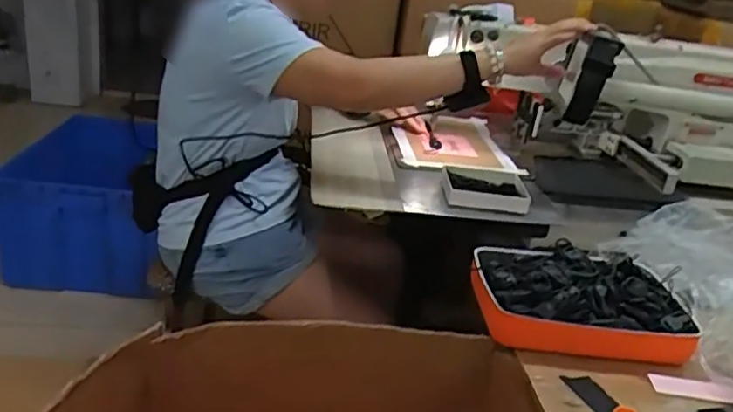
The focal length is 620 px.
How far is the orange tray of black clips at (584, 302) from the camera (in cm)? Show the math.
Opposite edges: (472, 288), (691, 312)
Actual size: about 29.5 cm
Apparent size = sqrt((691 - 472)^2 + (312 - 288)^2) = 220 px
Distance = focal length * actual size / apparent size = 620 * 29.5 / 220 = 83.1 cm
